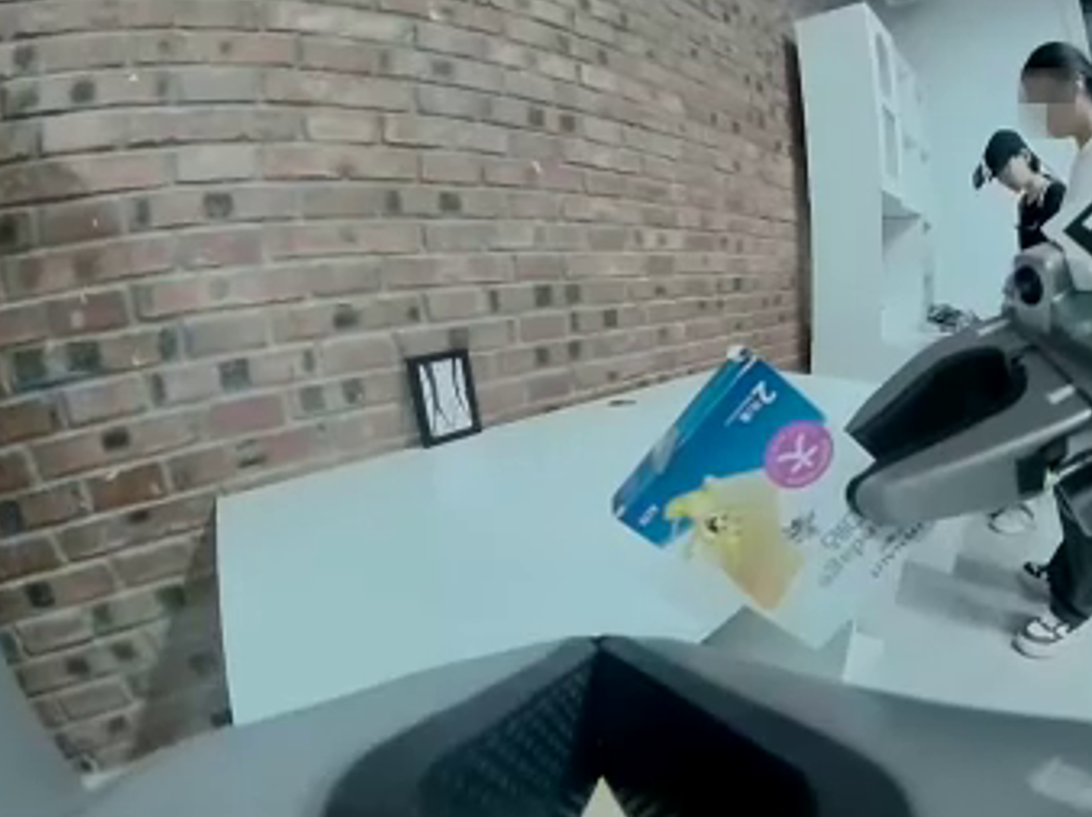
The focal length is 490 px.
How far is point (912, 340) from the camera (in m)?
1.508
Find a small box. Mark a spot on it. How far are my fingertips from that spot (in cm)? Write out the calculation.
Where the fingertips would meet: pixel (623, 629), depth ≈ 11.0 cm
Small box: pixel (741, 492), depth ≈ 19.5 cm
Forward = object depth − fingertip depth = 19.5 − 11.0 = 8.5 cm
Right of the fingertips ≈ 5.4 cm
Down from the fingertips ≈ -1.7 cm
Distance = √(forward² + right² + down²) = √(8.5² + 5.4² + (-1.7)²) = 10.2 cm
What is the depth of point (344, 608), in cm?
37.2
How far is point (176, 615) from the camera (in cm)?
56.2
